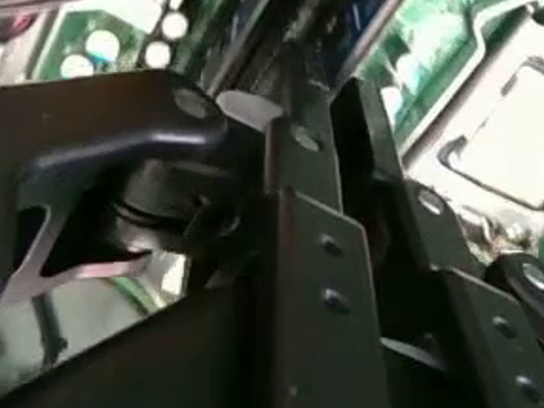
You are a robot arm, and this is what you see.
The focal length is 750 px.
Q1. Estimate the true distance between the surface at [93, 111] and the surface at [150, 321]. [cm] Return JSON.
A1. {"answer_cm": 3.4}

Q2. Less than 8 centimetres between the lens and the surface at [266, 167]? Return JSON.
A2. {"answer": false}

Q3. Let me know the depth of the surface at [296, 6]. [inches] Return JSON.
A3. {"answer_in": 6.9}

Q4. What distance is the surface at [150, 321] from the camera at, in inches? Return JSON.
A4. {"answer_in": 3.2}

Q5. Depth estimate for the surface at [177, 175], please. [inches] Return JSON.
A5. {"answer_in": 4.3}

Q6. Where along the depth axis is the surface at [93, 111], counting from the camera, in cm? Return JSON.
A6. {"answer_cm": 10.2}

